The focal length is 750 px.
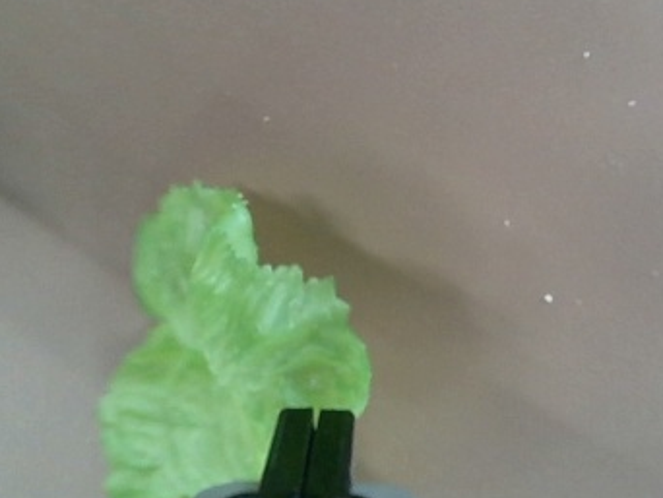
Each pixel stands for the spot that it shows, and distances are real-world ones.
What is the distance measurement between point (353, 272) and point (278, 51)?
63 millimetres

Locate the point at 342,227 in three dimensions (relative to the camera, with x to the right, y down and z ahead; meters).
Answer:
(0.003, -0.006, 0.205)

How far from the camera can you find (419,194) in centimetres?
19.3

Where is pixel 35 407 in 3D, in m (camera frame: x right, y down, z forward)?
(-0.108, 0.058, 0.286)

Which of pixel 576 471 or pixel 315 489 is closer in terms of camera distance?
pixel 315 489

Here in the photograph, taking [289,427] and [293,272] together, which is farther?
[293,272]

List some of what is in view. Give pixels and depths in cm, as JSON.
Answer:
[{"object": "lettuce", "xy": [220, 355], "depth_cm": 20.3}]

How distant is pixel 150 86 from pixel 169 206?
3.8 cm

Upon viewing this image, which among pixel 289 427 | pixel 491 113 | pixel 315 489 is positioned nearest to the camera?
pixel 315 489

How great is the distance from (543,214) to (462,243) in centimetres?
2.3

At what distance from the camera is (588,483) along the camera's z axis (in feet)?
0.676

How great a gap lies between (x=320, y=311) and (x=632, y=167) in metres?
0.085

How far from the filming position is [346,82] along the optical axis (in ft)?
0.620

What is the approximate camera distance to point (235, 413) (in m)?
0.200

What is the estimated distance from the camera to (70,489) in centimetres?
29.5

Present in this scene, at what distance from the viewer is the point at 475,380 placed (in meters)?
0.208

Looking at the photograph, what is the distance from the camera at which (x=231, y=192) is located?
21.4 cm

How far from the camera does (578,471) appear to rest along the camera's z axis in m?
0.206
